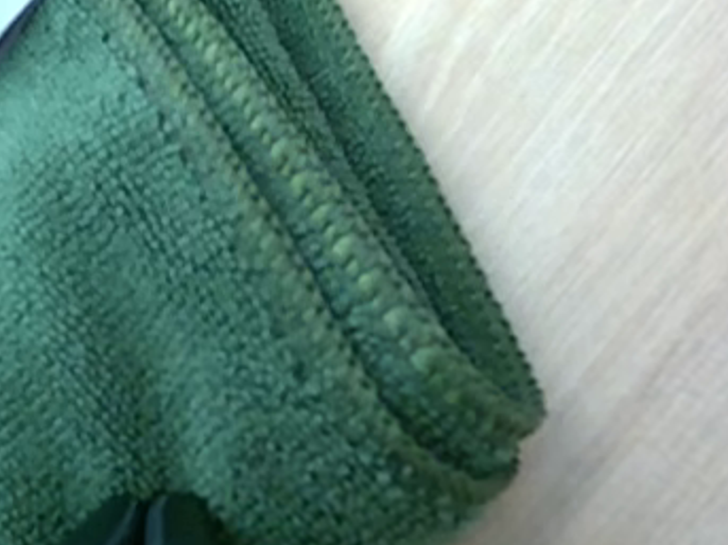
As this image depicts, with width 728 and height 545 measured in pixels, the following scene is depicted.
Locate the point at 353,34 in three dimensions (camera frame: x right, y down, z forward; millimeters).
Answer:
(-2, -40, 143)

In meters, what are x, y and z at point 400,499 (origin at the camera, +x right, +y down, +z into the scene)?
(0.004, 0.027, 0.098)

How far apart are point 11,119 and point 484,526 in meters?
0.09

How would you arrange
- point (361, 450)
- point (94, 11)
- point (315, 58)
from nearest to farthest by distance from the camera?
1. point (361, 450)
2. point (94, 11)
3. point (315, 58)

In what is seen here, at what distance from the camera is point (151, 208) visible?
109 mm

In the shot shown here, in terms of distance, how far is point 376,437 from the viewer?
0.10 metres

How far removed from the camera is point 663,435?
12.3cm

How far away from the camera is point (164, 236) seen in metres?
0.11

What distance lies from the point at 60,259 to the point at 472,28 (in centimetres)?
8.3

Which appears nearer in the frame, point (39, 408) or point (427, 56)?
point (39, 408)

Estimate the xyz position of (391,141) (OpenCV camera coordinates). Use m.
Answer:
(0.004, -0.021, 0.134)

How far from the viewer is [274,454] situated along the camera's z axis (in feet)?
0.33

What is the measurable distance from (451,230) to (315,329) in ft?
0.12

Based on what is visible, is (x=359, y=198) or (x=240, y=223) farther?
(x=359, y=198)

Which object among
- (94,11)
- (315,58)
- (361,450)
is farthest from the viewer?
(315,58)

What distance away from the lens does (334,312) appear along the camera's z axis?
0.10 metres

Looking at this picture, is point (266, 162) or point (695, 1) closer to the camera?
point (266, 162)

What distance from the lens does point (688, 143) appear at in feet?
0.45

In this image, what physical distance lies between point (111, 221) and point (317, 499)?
4.7cm

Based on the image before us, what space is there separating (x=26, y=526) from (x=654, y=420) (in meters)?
0.09

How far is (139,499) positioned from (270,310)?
31 mm

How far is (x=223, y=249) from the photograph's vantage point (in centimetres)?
10.5

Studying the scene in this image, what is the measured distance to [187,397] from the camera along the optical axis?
0.349 ft
